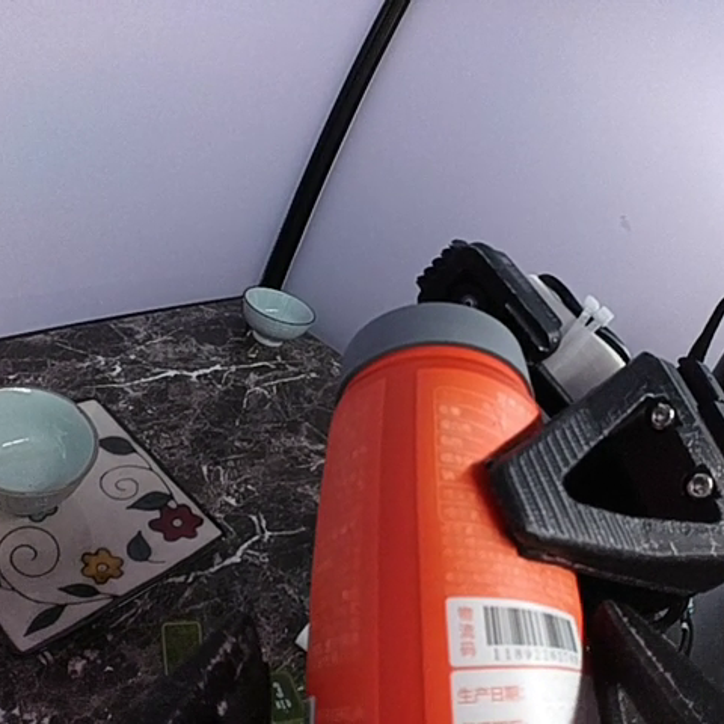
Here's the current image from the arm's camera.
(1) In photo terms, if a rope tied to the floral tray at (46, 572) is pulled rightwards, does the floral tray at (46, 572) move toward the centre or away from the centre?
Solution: toward the centre
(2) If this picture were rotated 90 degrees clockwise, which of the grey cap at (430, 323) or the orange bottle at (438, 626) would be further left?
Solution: the orange bottle
